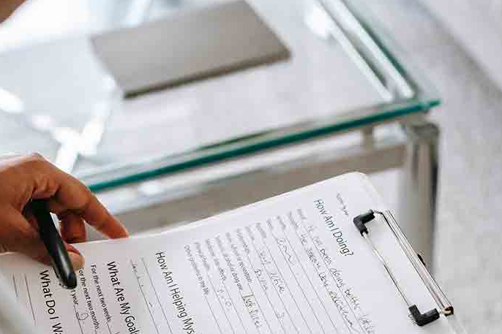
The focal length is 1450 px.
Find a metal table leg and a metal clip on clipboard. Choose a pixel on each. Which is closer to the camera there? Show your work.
Metal table leg: pixel (420, 187), depth ≈ 171.0 cm
Metal clip on clipboard: pixel (416, 263), depth ≈ 121.7 cm
Compare the depths: 121.7 < 171.0
Closer to the camera: metal clip on clipboard
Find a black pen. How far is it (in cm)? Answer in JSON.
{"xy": [54, 245], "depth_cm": 122.7}
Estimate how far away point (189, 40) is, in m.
1.916
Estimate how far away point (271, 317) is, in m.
1.202
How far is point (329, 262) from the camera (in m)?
1.238
